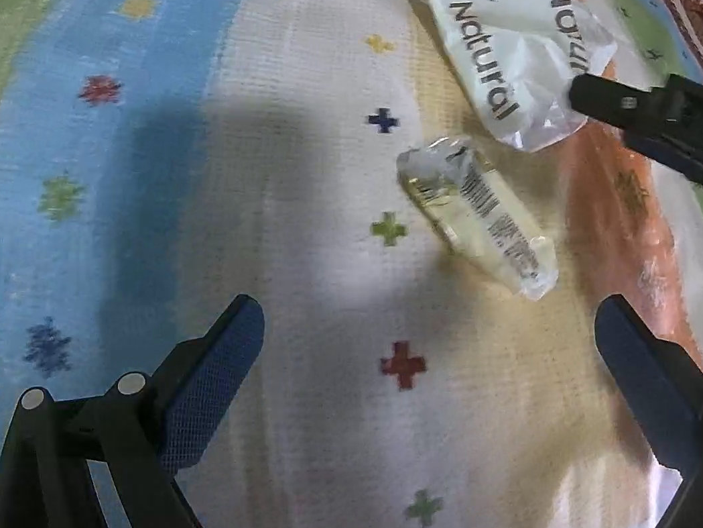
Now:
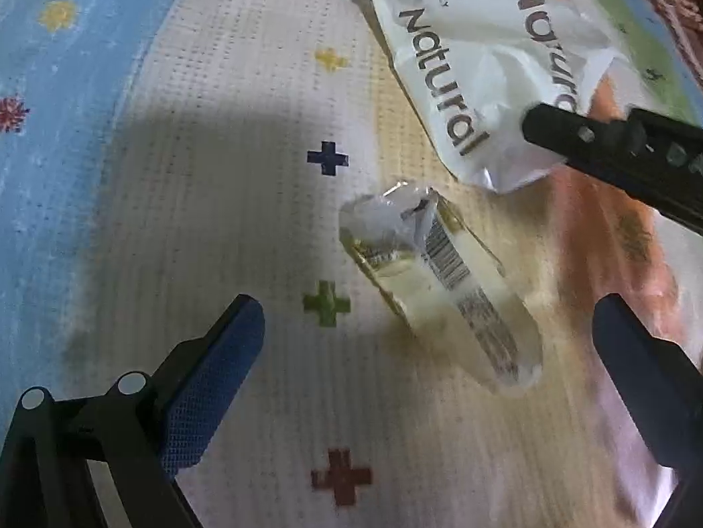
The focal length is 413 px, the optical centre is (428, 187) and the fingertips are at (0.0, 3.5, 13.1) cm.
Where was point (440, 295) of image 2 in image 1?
[476, 221]
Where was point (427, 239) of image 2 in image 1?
[465, 178]
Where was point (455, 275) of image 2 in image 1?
[487, 205]
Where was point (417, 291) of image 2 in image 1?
[458, 218]
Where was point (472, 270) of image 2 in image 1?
[500, 200]
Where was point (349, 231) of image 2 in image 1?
[405, 174]
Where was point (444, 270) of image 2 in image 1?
[479, 202]
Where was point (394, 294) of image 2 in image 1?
[440, 220]
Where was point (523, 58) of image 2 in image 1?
[550, 45]
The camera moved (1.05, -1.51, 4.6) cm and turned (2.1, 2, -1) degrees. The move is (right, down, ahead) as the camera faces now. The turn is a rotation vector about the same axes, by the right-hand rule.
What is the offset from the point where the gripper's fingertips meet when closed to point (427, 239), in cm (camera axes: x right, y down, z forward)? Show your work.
Match in image 1: (465, 178)
Lens distortion: small
With the camera's turn undone = (465, 178) rotated by (-2.1, -2, 1) degrees = (451, 194)
Shift in y = 194 - 239 = -45 px
Pixels from centre = 194 - 187 = 7 px
Depth = (focal length * move down - pixels from centre * move ahead) / shift = (413 * (-1.51) - 7 * 4.6) / (-45) = (-623.63 - 32.2) / (-45) = -655.83 / (-45) = 14.6 cm
Right of the camera = (x - centre x) * depth / focal length = (427 - 428) * 14.6 / 413 = 0.0 cm
Down from the camera = (y - centre y) * depth / focal length = (239 - 187) * 14.6 / 413 = 1.8 cm
Offset = (right, down, depth) - fingertips = (0.0, 1.8, 14.6) - (0.0, 3.5, 13.1) = (0.0, -1.7, 1.5) cm
Between the fingers? no
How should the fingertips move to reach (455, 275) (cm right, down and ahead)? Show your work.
Match in image 1: (487, 205)
Lens distortion: small
With the camera's turn undone = (487, 205) rotated by (-2.1, -2, 1) degrees = (472, 221)
Shift in y = 221 - 275 = -54 px
Pixels from centre = 221 - 187 = 34 px
Depth = (focal length * move down - pixels from centre * move ahead) / shift = (413 * (-1.51) - 34 * 4.6) / (-54) = (-623.63 - 156.4) / (-54) = -780.03 / (-54) = 14.4 cm
Right of the camera = (x - centre x) * depth / focal length = (455 - 428) * 14.4 / 413 = 0.9 cm
Down from the camera = (y - centre y) * depth / focal length = (275 - 187) * 14.4 / 413 = 3.1 cm
Offset = (right, down, depth) - fingertips = (0.9, 3.1, 14.4) - (0.0, 3.5, 13.1) = (0.9, -0.4, 1.3) cm
Between the fingers? maybe
